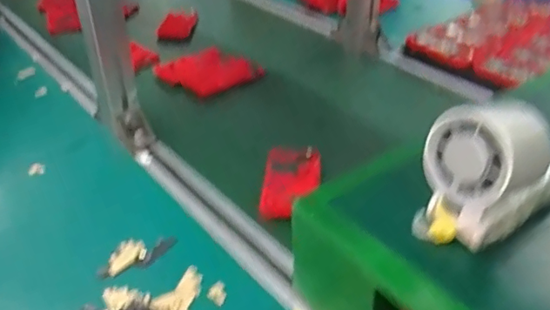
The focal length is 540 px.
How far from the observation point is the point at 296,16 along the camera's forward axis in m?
1.057

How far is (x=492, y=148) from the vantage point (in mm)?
335

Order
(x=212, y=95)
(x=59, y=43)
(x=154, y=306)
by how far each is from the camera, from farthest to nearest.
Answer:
(x=59, y=43), (x=212, y=95), (x=154, y=306)

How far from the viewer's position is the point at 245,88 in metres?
0.809

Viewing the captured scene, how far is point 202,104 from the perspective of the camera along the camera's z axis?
0.810 metres

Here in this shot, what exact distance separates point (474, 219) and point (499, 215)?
0.071 feet

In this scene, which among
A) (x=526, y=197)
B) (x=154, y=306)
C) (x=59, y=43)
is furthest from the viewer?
(x=59, y=43)

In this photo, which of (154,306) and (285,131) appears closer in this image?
(154,306)

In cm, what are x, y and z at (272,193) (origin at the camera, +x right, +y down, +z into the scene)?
(-0.2, 4.2, 58.9)

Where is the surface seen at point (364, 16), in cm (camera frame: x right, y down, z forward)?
(14.5, -22.5, 88.2)

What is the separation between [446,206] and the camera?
0.378m

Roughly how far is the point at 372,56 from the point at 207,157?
0.316 meters

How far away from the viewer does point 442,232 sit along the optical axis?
38.3 cm

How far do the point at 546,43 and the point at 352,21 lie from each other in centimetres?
30.8

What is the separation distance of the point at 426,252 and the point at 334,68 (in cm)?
58.0

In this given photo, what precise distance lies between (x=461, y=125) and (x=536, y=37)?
63.5cm

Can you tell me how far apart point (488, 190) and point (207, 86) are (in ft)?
1.740

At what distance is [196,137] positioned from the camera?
32.27 inches

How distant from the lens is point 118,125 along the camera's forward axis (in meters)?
0.690

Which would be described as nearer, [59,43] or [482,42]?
[482,42]

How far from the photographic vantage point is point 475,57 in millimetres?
829

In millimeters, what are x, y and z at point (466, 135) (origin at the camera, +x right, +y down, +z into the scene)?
(122, -12, 346)

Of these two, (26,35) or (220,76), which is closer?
(220,76)
